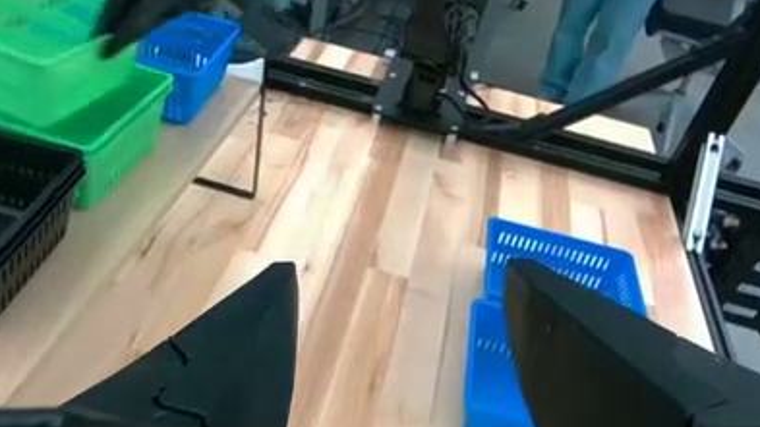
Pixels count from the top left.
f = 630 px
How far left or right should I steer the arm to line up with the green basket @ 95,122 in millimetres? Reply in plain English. The lateral move that lines the hand up with the green basket @ 95,122 is 184 mm to the left.
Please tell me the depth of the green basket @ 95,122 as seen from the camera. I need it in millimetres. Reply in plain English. From the viewpoint of this photo, the green basket @ 95,122 is 437 mm away.
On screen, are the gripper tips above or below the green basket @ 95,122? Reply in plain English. The gripper tips appear below the green basket @ 95,122 in the image.
